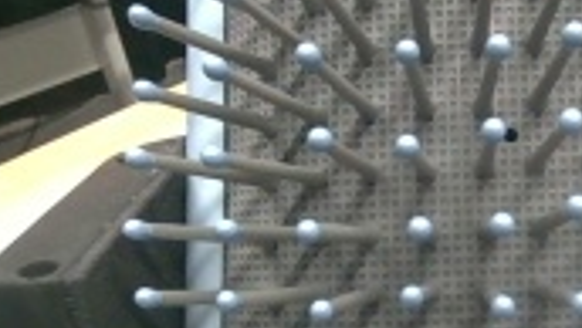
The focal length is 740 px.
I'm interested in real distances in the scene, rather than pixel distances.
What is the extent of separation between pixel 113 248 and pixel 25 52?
1.798 m

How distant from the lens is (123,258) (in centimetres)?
8.3

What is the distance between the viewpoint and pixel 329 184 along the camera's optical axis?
0.308ft

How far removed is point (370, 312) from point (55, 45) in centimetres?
181.6

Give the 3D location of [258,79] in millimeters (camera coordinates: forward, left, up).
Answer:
(99, 3, 11)

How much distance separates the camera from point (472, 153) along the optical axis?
0.295 ft

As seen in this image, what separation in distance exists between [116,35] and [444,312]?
1790 millimetres

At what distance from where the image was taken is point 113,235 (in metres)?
0.083

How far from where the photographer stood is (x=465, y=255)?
0.290ft

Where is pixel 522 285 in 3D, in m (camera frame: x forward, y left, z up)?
(0.086, -0.028, -0.015)

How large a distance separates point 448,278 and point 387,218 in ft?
0.035

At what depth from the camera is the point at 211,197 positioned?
9.7cm

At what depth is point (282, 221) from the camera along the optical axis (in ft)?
0.313

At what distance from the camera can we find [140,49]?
187.5cm

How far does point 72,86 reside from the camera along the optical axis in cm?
194.6

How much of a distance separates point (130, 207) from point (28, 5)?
6.026 ft

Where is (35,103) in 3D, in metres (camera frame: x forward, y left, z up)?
(2.024, 0.615, 0.143)
